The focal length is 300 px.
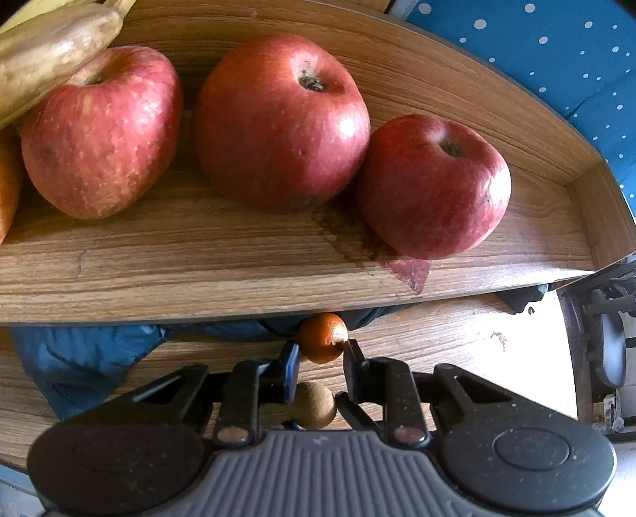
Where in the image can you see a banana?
[46, 54]

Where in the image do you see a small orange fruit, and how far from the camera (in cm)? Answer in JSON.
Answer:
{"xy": [322, 338], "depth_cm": 13.8}

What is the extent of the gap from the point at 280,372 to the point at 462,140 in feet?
0.364

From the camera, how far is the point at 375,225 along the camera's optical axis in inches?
4.77

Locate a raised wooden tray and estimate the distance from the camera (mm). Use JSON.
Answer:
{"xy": [237, 273], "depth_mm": 110}

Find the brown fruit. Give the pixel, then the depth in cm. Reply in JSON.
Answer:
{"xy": [314, 405], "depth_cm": 14.1}

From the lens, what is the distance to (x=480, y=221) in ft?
0.326

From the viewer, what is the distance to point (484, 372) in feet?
0.671

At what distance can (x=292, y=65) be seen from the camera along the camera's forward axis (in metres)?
0.082

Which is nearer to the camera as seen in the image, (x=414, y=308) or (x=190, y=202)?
(x=190, y=202)

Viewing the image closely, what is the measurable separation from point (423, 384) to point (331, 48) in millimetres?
140

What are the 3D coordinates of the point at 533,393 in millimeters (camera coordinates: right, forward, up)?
(211, 213, -129)

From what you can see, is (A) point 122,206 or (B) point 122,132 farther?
(A) point 122,206

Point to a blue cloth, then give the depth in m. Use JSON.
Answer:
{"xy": [75, 359], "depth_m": 0.099}

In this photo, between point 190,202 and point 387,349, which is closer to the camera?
point 190,202

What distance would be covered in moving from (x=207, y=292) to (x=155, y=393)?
0.043m

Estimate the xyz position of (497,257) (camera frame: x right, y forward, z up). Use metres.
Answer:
(0.111, 0.162, 0.002)

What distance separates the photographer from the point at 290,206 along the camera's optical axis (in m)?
0.108

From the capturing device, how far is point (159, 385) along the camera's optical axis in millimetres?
74

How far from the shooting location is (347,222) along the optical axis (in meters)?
0.133

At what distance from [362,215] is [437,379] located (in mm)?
74

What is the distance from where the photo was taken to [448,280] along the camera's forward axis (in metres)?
0.142
